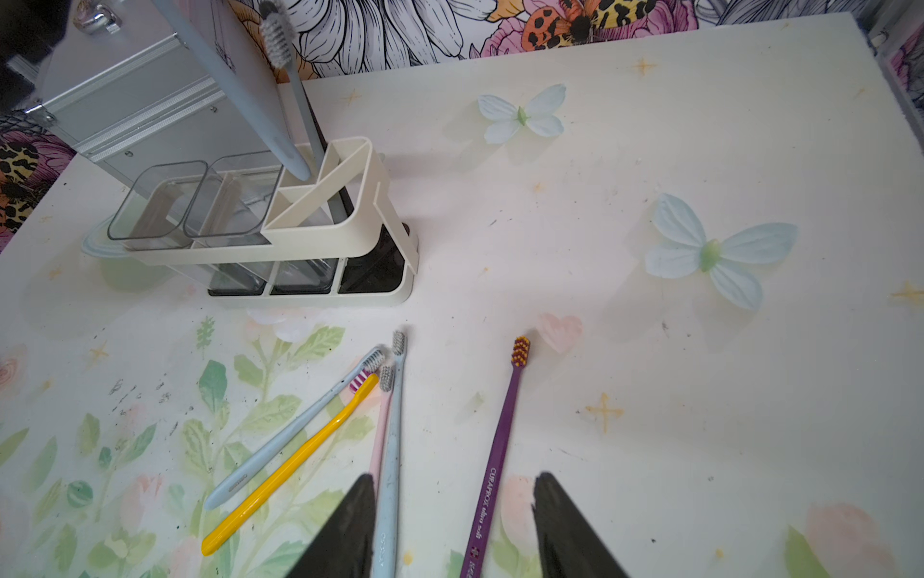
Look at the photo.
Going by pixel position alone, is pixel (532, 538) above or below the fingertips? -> Pixel (532, 538) appears below the fingertips in the shot.
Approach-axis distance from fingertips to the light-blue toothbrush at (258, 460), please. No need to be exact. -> The approach-axis offset between the TCP and the light-blue toothbrush at (258, 460) is 13 centimeters.
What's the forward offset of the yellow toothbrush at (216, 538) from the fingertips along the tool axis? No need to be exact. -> Measured along the approach axis, the fingertips are short of the yellow toothbrush at (216, 538) by 9 centimeters.
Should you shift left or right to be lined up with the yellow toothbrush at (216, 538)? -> The lateral correction needed for the yellow toothbrush at (216, 538) is to the left.
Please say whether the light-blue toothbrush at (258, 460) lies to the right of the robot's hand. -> No
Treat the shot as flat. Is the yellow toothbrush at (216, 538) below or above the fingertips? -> In the shot, the yellow toothbrush at (216, 538) is below the fingertips.
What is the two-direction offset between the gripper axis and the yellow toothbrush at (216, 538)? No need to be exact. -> To center the yellow toothbrush at (216, 538) on the tool axis, the gripper moves 19 centimeters to the left and 18 centimeters down.
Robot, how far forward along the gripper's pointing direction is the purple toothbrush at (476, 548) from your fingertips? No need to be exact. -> The forward offset of the purple toothbrush at (476, 548) from the gripper's fingertips along the gripper's pointing direction is 6 centimeters.
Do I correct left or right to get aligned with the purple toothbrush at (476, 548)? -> In this image, the purple toothbrush at (476, 548) sits on the gripper's right.
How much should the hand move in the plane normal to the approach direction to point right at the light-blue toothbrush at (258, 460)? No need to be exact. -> The in-plane displacement from the gripper axis to the light-blue toothbrush at (258, 460) amounts to 17 centimeters to the left and 15 centimeters down.
